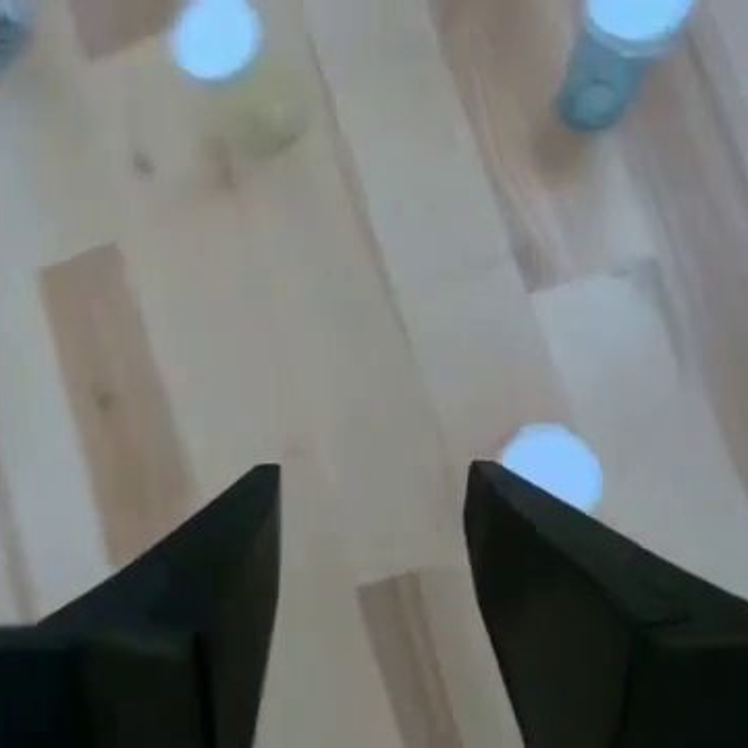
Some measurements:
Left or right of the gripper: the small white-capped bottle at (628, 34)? right
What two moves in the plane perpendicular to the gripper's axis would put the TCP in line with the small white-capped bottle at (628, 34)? right: 72 mm; up: 78 mm
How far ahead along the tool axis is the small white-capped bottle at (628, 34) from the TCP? 100 mm
